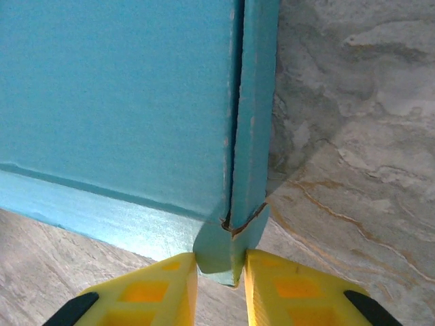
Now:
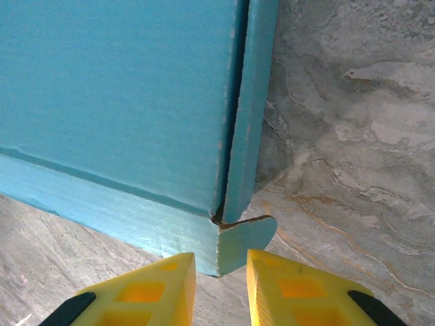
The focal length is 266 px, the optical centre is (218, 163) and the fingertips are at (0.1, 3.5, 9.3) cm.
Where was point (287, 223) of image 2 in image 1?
[290, 213]
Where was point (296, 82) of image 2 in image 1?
[290, 56]
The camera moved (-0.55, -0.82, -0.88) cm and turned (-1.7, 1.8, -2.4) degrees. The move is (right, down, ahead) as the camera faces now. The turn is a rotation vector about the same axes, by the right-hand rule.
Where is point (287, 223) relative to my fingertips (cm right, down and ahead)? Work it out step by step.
Match in image 1: (290, 213)
Lens distortion: small
Corrected for the turn = (290, 213) rotated by (1.7, -1.8, 2.4) degrees = (279, 207)
Parallax in y = 207 - 223 = -16 px
Pixels from centre = 207 - 163 = 44 px
Depth = (focal length · move down - pixels from centre · move ahead) / parallax = (266 · (-0.82) - 44 · (-0.88)) / (-16) = (-218.12 - (-38.72)) / (-16) = -179.4 / (-16) = 11.2 cm
Right of the camera = (x - centre x) · depth / focal length = (287 - 218) · 11.2 / 266 = 2.9 cm
Down from the camera = (y - centre y) · depth / focal length = (223 - 163) · 11.2 / 266 = 2.5 cm
From the fingertips = (right, down, depth) - fingertips = (2.9, 2.5, 11.2) - (0.1, 3.5, 9.3) = (2.8, -1.0, 1.9) cm
Between the fingers? no
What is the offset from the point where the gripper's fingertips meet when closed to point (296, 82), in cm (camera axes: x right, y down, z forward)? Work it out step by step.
Match in image 1: (290, 56)
Lens distortion: small
Corrected for the turn = (290, 56) rotated by (1.7, -1.8, 2.4) degrees = (287, 51)
Parallax in y = 51 - 82 = -31 px
Pixels from centre = 51 - 163 = -112 px
Depth = (focal length · move down - pixels from centre · move ahead) / parallax = (266 · (-0.82) - (-112) · (-0.88)) / (-31) = (-218.12 - 98.56) / (-31) = -316.68 / (-31) = 10.2 cm
Right of the camera = (x - centre x) · depth / focal length = (296 - 218) · 10.2 / 266 = 3.0 cm
Down from the camera = (y - centre y) · depth / focal length = (82 - 163) · 10.2 / 266 = -3.1 cm
From the fingertips = (right, down, depth) - fingertips = (3.0, -3.1, 10.2) - (0.1, 3.5, 9.3) = (2.9, -6.6, 0.9) cm
Between the fingers? no
